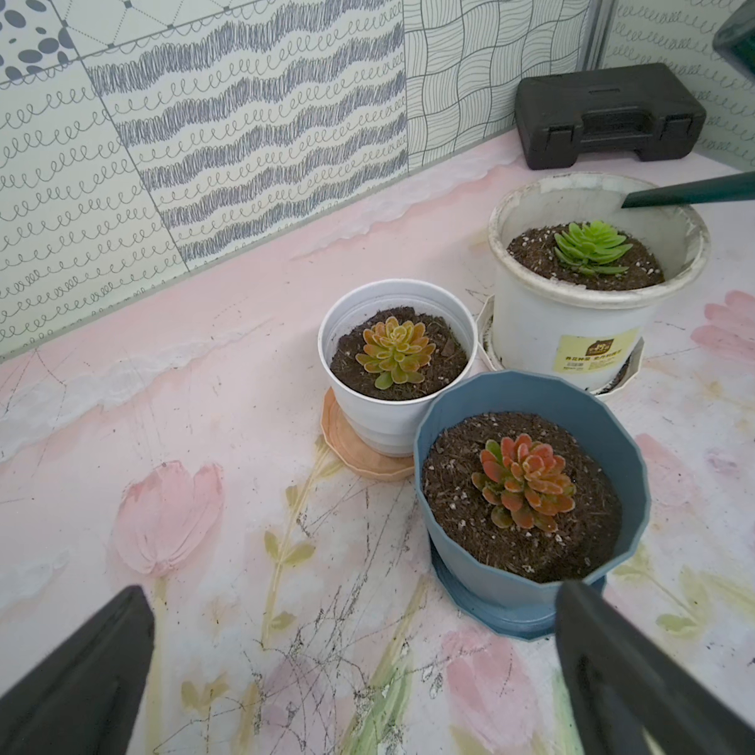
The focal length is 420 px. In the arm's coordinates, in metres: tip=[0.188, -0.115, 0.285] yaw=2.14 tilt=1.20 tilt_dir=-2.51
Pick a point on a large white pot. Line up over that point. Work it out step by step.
Large white pot: at (555, 314)
Spot straight below the gripper: (416, 716)
Gap right in the image ≈ 0.141 m
Gap up in the image ≈ 0.233 m
Image right, in the arm's axes = (cos(yaw), sin(yaw)) = (cos(2.14), sin(2.14)) = (-0.539, 0.842)
Image up, in the arm's axes = (-sin(yaw), cos(yaw)) = (-0.842, -0.539)
Move = gap right × image right + gap up × image up = 0.141 × (-0.539, 0.842) + 0.233 × (-0.842, -0.539) = (-0.272, -0.007) m
Target = tip + move = (0.188, -0.115) + (-0.272, -0.007) = (-0.084, -0.122) m
Length of the move = √((-0.272)² + (-0.007)²) = 0.272 m
Lined up to begin with (within 0.02 m)? 0.272 ≥ 0.02, so no
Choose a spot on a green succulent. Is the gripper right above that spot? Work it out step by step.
Green succulent: at (591, 246)
Spot straight below the gripper: (416, 716)
Gap right in the image ≈ 0.185 m
Gap up in the image ≈ 0.293 m
Image right, in the arm's axes = (cos(yaw), sin(yaw)) = (cos(2.14), sin(2.14)) = (-0.539, 0.842)
Image up, in the arm's axes = (-sin(yaw), cos(yaw)) = (-0.842, -0.539)
Move = gap right × image right + gap up × image up = 0.185 × (-0.539, 0.842) + 0.293 × (-0.842, -0.539) = (-0.346, -0.002) m
Target = tip + move = (0.188, -0.115) + (-0.346, -0.002) = (-0.158, -0.117) m
Length of the move = √((-0.346)² + (-0.002)²) = 0.346 m
Lined up (within 0.02 m)? 0.346 ≥ 0.02, so no
